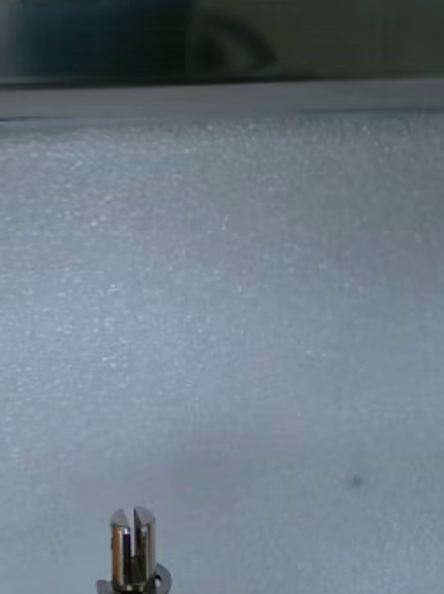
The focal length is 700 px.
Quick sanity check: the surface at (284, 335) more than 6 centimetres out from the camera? yes
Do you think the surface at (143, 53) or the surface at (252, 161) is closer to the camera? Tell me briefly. That would be the surface at (143, 53).
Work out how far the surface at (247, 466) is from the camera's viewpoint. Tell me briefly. 13.1 centimetres from the camera.
